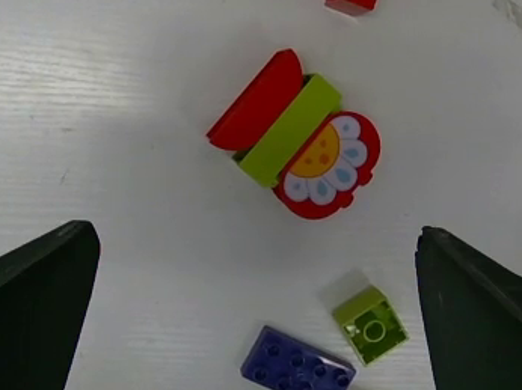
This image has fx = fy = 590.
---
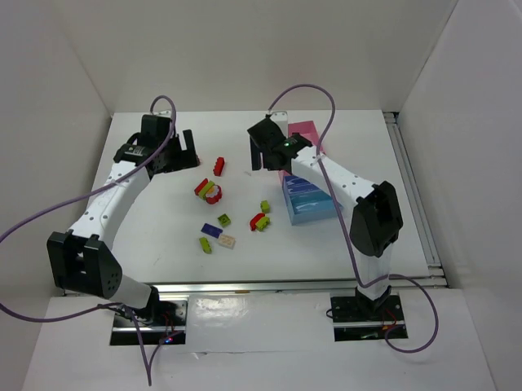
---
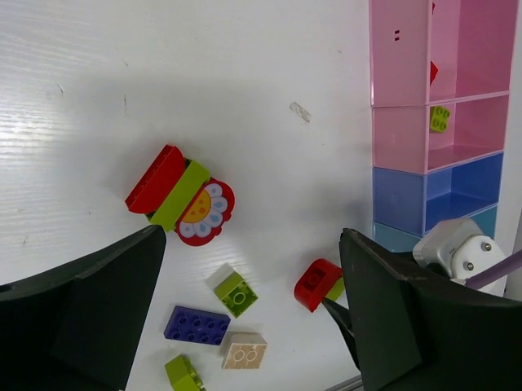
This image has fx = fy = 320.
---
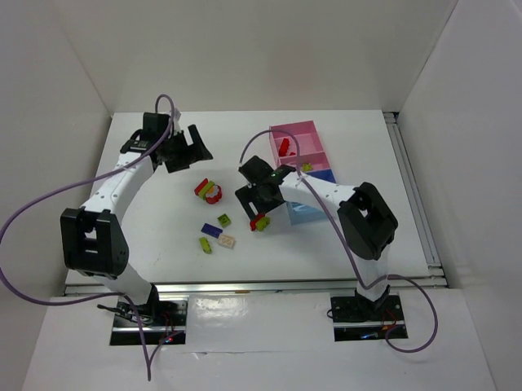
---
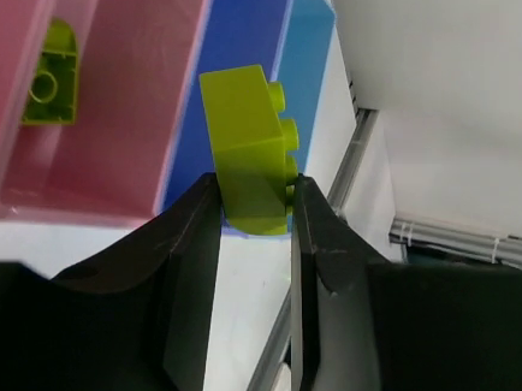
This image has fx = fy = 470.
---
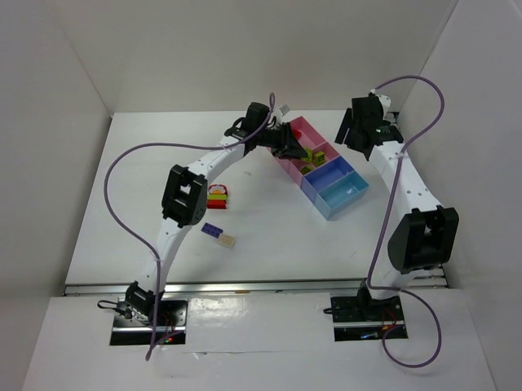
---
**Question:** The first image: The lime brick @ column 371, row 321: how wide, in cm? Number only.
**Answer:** 3.1

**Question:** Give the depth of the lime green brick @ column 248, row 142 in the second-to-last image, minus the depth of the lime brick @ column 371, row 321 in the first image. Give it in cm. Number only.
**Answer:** -21.6

